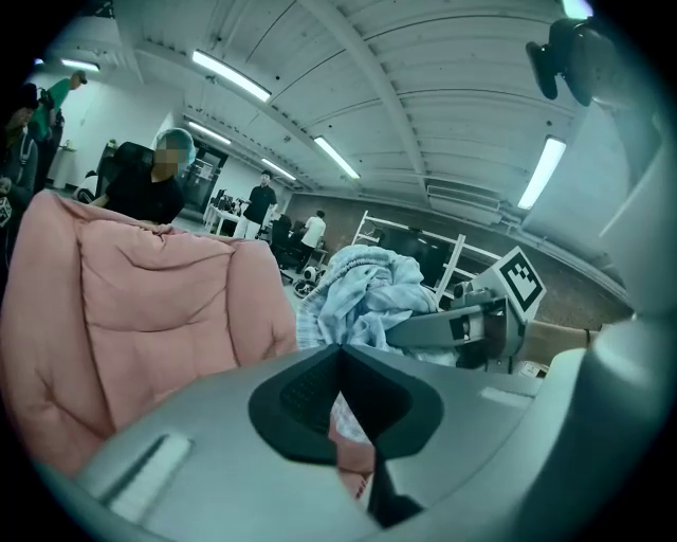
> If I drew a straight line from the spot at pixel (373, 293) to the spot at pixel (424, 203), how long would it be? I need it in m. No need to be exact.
Roughly 4.0 metres
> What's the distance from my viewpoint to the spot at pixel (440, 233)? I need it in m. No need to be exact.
Roughly 3.0 metres
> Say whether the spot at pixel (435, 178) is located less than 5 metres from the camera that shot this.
Yes
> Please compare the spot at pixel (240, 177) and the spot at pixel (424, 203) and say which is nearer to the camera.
The spot at pixel (424, 203)
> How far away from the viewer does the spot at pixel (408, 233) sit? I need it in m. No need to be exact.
Roughly 2.8 metres
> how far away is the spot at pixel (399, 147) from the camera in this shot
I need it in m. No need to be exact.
Roughly 2.2 metres
